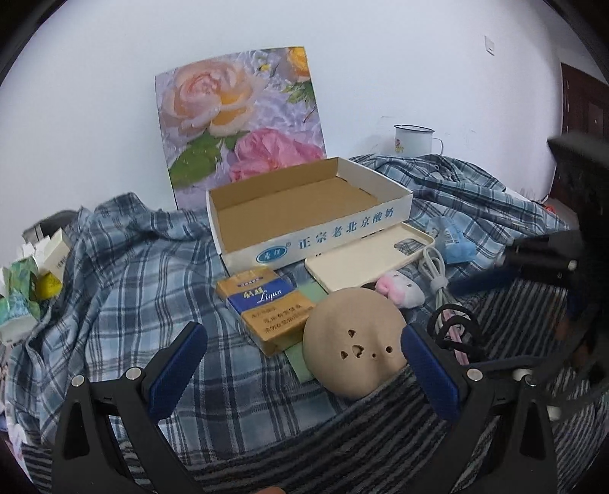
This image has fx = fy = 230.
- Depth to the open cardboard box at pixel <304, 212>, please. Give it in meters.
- 0.327 meters
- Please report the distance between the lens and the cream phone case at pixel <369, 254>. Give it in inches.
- 10.0 inches
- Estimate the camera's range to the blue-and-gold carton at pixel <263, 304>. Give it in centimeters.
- 17.7 centimeters
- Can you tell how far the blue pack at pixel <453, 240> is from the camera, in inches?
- 8.5 inches
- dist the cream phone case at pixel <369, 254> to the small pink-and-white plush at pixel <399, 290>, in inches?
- 3.1 inches
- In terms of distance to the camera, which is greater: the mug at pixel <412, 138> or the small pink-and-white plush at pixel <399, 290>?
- the mug
